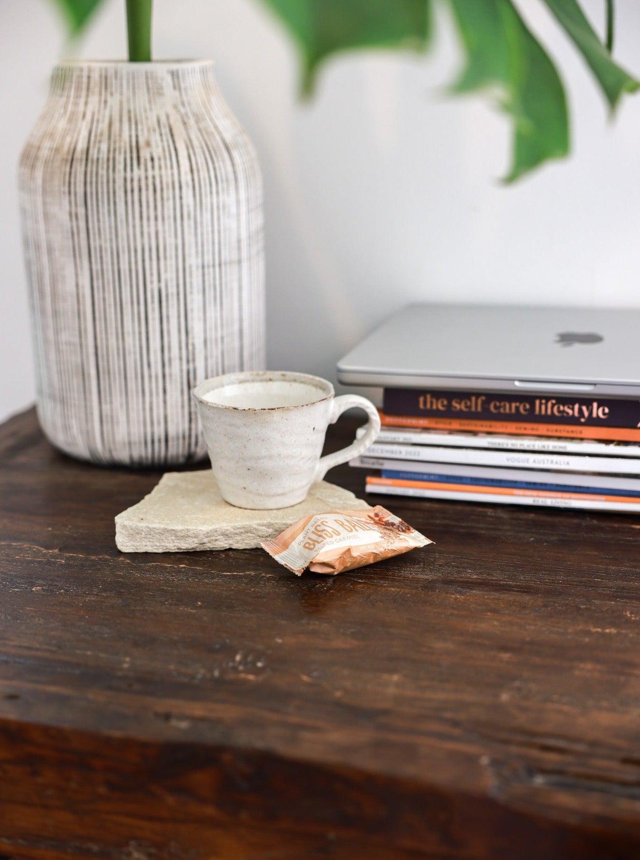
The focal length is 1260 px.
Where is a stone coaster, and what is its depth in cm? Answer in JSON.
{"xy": [211, 515], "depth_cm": 75.4}
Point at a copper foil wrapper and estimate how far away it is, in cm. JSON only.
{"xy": [343, 541], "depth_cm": 71.0}
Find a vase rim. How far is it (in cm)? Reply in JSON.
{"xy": [131, 63], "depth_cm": 80.8}
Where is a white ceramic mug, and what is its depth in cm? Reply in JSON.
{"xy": [273, 434], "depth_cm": 73.7}
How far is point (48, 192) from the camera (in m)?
0.811
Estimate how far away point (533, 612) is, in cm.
67.5
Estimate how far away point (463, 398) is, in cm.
80.0
